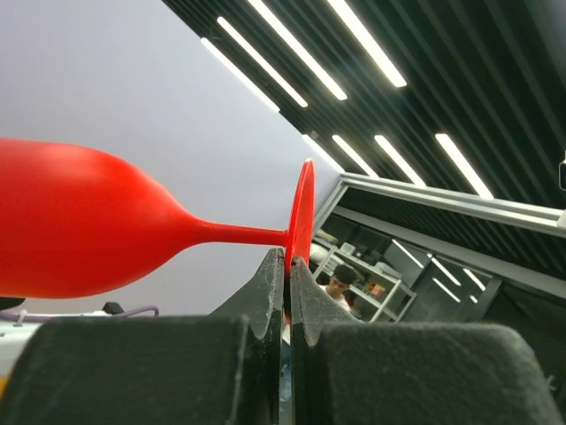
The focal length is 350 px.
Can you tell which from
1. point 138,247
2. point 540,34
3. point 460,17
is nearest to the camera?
point 138,247

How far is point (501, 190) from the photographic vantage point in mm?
2557

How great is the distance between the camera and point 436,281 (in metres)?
4.111

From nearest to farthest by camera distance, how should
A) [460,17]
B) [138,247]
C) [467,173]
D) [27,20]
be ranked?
[138,247], [27,20], [460,17], [467,173]

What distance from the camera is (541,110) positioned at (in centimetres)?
173.7

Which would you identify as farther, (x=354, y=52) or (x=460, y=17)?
(x=354, y=52)

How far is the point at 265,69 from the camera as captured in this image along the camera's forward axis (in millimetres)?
3179

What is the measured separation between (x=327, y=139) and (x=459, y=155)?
1589mm

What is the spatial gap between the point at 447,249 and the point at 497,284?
649 mm

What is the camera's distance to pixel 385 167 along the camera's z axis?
3536 millimetres

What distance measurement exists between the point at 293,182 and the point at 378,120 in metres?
2.137

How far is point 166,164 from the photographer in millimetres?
808

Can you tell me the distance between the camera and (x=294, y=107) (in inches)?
143.95

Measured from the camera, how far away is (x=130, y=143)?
770 millimetres

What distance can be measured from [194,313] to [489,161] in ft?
7.498

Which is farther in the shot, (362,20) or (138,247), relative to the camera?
(362,20)

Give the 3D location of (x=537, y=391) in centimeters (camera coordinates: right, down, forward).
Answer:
(2.3, 1.6, 3.0)

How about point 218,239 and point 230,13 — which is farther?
point 230,13

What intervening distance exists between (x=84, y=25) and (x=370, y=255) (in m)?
4.208

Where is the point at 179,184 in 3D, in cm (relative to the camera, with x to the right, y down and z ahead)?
(-24.6, -6.5, 82.9)

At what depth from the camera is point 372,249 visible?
452.7 cm

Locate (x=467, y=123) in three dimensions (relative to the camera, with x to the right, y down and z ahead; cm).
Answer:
(117.8, -56.7, 218.5)

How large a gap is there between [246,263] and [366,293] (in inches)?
142.93
